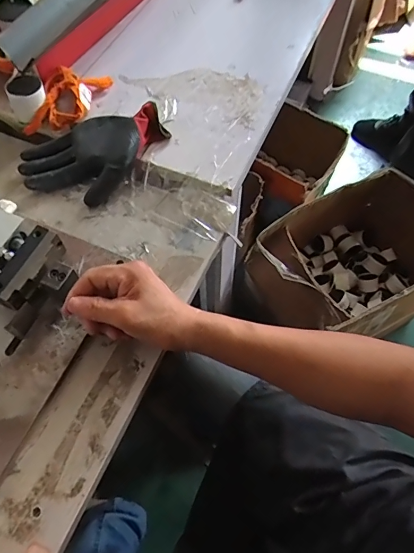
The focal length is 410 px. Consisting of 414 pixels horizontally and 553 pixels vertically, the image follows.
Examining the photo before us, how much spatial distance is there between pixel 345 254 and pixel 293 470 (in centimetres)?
84.1

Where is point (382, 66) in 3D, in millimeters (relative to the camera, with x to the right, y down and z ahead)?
(780, -931, 1815)

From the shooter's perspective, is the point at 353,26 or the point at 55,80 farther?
the point at 353,26

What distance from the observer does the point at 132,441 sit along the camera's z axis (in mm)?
1006

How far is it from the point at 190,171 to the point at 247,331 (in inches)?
9.90

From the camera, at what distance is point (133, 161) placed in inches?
22.09

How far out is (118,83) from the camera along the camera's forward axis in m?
0.65

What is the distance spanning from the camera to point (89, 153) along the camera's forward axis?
1.838 ft

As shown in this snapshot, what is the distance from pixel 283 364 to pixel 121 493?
74.1cm

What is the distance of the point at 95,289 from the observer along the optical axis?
1.384 feet

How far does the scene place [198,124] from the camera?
599 mm

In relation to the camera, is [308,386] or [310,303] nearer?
[308,386]

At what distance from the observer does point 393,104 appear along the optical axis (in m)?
1.74

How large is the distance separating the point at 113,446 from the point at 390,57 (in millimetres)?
2141

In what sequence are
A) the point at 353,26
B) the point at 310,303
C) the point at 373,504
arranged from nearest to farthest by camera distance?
the point at 373,504 → the point at 310,303 → the point at 353,26

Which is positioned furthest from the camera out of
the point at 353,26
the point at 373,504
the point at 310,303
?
the point at 353,26

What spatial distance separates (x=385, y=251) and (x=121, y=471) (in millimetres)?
929

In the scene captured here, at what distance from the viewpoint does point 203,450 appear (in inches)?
39.37

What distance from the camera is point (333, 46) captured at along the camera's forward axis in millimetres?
1489

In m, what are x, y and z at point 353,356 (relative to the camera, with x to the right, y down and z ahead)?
(0.147, 0.080, 0.409)

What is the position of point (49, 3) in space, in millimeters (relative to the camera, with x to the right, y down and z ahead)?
(-228, -394, 591)

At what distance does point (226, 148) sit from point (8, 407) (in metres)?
0.42

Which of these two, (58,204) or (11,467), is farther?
(58,204)
